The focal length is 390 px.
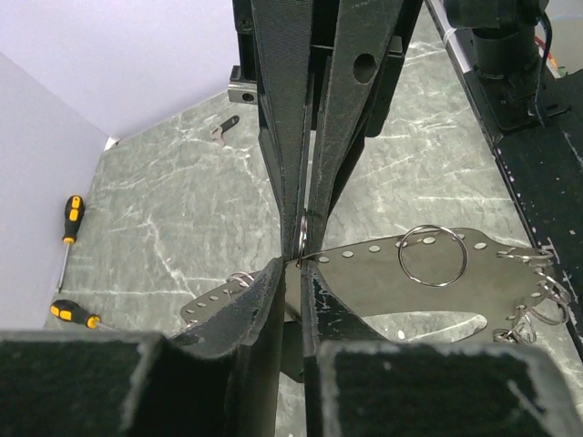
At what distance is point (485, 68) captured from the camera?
43.7 cm

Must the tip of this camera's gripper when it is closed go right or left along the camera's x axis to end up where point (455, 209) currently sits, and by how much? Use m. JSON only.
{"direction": "right", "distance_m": 0.169}

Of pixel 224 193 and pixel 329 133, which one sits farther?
pixel 224 193

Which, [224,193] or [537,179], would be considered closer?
[537,179]

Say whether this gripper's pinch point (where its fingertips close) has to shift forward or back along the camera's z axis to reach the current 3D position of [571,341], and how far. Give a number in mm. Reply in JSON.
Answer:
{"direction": "forward", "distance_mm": 147}

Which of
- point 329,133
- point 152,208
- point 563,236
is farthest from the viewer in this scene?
point 152,208

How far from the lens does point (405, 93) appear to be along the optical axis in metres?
0.517

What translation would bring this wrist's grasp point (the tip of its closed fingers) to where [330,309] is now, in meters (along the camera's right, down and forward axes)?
(0.008, 0.003, -0.055)

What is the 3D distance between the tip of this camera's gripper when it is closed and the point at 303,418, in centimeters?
27.9

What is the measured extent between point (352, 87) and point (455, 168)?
33.0 cm

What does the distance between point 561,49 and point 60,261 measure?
2.687 feet

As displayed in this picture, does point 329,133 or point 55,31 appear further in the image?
point 55,31

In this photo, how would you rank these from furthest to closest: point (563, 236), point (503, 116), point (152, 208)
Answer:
point (152, 208) > point (503, 116) > point (563, 236)

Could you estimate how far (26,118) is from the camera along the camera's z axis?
2.428ft

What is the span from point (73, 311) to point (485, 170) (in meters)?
0.591

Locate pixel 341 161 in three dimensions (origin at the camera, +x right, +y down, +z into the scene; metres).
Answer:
(0.019, -0.021, 0.146)

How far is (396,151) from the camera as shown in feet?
1.561

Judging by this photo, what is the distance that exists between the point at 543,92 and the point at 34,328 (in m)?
0.780

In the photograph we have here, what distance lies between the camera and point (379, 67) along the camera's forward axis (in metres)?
0.138

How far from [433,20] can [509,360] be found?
25.31 inches

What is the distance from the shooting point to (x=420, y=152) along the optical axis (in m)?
0.458

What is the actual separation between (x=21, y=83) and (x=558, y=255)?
89.5cm

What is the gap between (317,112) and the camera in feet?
0.485

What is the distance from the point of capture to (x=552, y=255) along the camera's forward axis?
12.99 inches

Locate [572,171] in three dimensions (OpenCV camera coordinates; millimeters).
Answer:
(267, -45, 358)

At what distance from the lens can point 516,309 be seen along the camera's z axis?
33.0cm

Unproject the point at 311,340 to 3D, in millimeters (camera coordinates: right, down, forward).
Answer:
(4, 23, 75)
